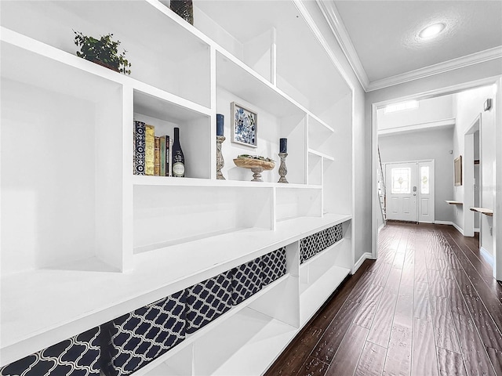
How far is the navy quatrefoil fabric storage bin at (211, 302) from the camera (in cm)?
102.4
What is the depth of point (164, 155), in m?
1.099
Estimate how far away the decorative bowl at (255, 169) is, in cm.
170.1
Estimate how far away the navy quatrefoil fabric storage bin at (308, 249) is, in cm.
186.2
